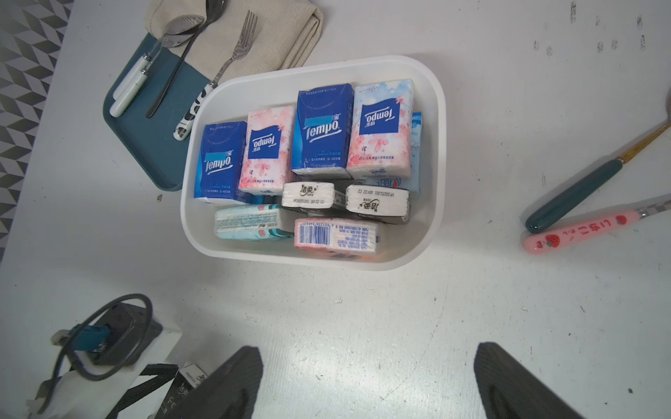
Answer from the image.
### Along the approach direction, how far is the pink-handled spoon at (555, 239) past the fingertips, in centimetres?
10.8 centimetres or so.

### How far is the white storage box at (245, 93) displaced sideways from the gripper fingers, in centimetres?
I'd say 11.2 centimetres to the left.

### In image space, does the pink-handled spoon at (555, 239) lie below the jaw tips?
No.

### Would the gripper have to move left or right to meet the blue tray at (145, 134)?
Pretty sure it's left.

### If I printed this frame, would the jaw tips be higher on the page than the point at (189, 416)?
Yes.

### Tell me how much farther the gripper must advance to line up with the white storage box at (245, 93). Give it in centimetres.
About 20.9 centimetres along the axis.

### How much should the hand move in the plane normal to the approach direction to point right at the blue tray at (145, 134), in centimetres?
It's 30.2 centimetres to the left and 3.5 centimetres up.

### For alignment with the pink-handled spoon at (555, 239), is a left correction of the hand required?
No.

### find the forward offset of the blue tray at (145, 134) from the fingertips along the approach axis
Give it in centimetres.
Roughly 29.0 centimetres ahead of the tips.

